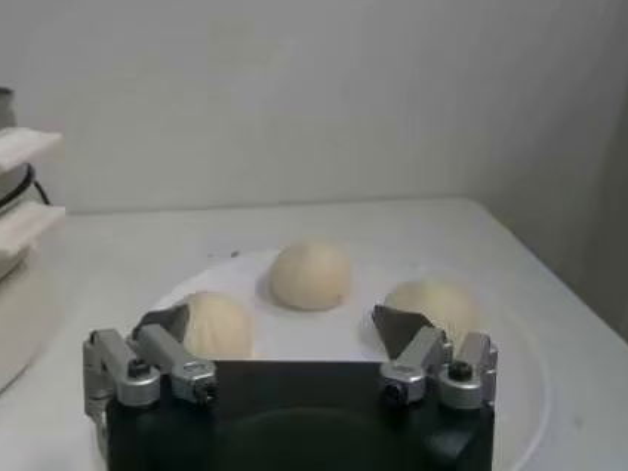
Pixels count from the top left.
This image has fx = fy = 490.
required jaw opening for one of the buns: 0.081m
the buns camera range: 0.457m
